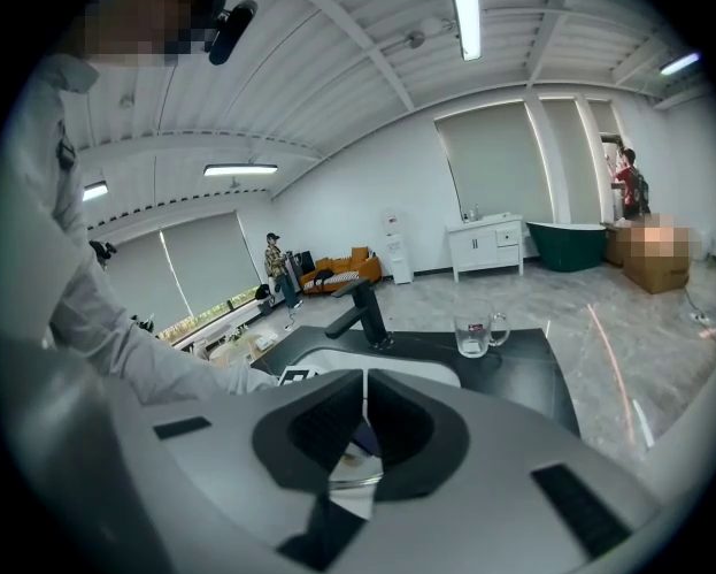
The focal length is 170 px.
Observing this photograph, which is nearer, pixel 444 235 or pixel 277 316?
pixel 444 235

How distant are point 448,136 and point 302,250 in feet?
12.62

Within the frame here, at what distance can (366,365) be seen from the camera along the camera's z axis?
0.42 metres

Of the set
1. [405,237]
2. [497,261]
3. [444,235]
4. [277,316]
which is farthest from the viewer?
[277,316]

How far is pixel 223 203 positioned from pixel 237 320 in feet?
8.63

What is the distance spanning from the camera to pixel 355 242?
3456 mm

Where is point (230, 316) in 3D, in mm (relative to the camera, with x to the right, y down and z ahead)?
(-2768, 651, 3296)

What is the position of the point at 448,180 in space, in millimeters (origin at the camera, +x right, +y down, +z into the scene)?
(1392, -1661, 2233)

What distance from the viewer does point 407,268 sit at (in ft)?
9.32

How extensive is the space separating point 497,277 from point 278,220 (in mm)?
4941

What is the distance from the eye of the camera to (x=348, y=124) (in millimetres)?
2245

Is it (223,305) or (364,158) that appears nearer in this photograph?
(364,158)

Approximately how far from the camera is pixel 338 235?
358.5cm

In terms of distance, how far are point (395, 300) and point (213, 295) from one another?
3677 mm

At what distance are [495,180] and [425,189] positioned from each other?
1.11 metres

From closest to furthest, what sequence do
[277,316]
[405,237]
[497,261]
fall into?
[497,261], [405,237], [277,316]

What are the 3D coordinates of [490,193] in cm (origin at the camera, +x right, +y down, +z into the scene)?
(199.0, -141.6, 203.2)

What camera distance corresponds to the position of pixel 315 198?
3.49 metres

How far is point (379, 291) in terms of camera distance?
2.97 m

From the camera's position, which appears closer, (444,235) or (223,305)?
(444,235)

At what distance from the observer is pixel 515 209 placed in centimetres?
191.5

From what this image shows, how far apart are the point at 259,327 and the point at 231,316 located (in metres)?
0.82

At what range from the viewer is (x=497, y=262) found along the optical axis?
1.95 meters
